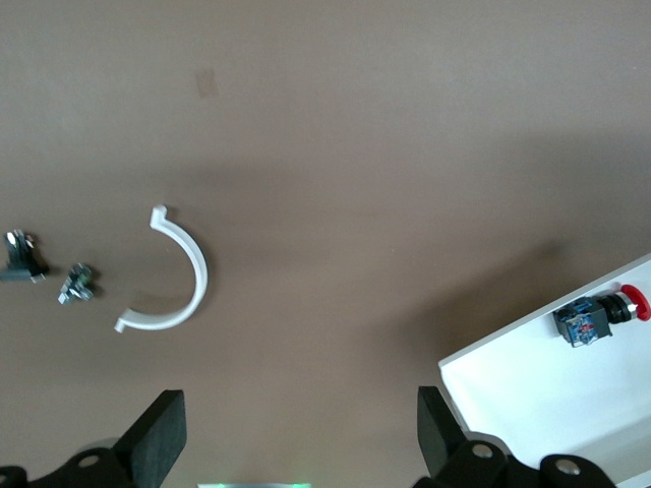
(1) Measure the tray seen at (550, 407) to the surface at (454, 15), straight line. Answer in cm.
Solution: 49 centimetres or so.
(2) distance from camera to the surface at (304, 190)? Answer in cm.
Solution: Estimated at 51 centimetres.
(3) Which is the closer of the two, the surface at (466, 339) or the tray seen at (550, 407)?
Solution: The tray seen at (550, 407) is closer.
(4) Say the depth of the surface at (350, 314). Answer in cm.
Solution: Estimated at 57 centimetres.
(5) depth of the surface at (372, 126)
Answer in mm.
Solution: Maybe 482 millimetres.
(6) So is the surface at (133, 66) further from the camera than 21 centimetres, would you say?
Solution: yes
